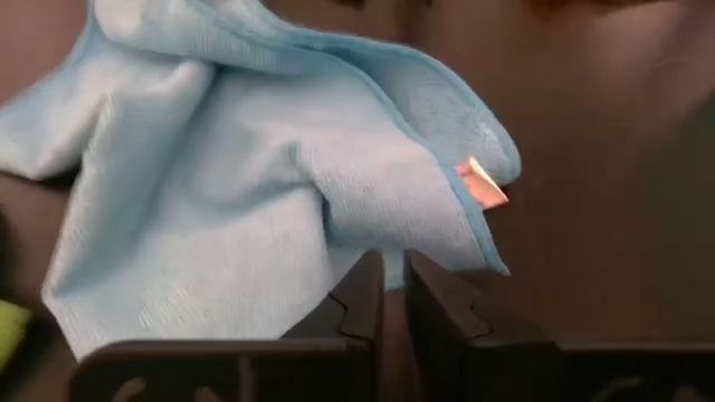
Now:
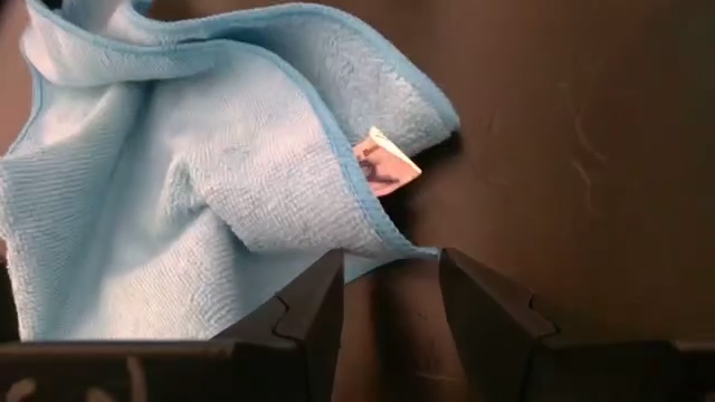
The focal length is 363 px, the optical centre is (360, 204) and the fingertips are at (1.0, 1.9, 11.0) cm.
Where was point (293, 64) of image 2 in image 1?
[386, 92]
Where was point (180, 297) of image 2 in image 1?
[270, 263]
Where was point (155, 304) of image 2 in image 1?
[233, 265]
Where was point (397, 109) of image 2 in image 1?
[481, 151]
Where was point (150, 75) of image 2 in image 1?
[245, 63]
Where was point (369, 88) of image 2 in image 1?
[452, 130]
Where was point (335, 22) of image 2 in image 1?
[436, 73]
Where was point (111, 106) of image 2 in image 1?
[191, 77]
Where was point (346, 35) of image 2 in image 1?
[440, 84]
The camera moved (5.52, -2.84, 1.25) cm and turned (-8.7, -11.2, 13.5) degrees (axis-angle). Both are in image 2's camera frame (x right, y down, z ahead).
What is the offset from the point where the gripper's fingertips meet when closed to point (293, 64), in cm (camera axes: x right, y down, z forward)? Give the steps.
Same point in image 1: (386, 92)
Lens distortion: small
Without the rotation = (386, 92) rotated by (8.7, 11.2, -13.5) degrees = (426, 12)
Parallax in x = 426 − 293 = 133 px
Pixels from centre = 426 − 360 = 66 px
Depth = (focal length × move right − pixels from centre × move ahead) / parallax = (363 × 5.52 − 66 × 1.25) / 133 = (2003.76 − 82.5) / 133 = 1921.26 / 133 = 14.4 cm
Right of the camera = (x − centre x) × depth / focal length = (293 − 360) × 14.4 / 363 = -2.7 cm
Down from the camera = (y − centre y) × depth / focal length = (64 − 204) × 14.4 / 363 = -5.6 cm
Offset = (right, down, depth) − fingertips = (-2.7, -5.6, 14.4) − (1.0, 1.9, 11.0) = (-3.7, -7.5, 3.4) cm
Would the fingertips close on that exact spot? no
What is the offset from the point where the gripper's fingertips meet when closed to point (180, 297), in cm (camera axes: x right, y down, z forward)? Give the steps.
Same point in image 1: (270, 263)
Lens distortion: small
Without the rotation = (270, 263) rotated by (8.7, 11.2, -13.5) degrees = (352, 217)
Parallax in x = 352 − 180 = 172 px
Pixels from centre = 352 − 360 = -8 px
Depth = (focal length × move right − pixels from centre × move ahead) / parallax = (363 × 5.52 − (-8) × 1.25) / 172 = (2003.76 − (-10)) / 172 = 2013.76 / 172 = 11.7 cm
Right of the camera = (x − centre x) × depth / focal length = (180 − 360) × 11.7 / 363 = -5.8 cm
Down from the camera = (y − centre y) × depth / focal length = (297 − 204) × 11.7 / 363 = 3.0 cm
Offset = (right, down, depth) − fingertips = (-5.8, 3.0, 11.7) − (1.0, 1.9, 11.0) = (-6.8, 1.1, 0.7) cm
Would the fingertips close on that exact spot? no
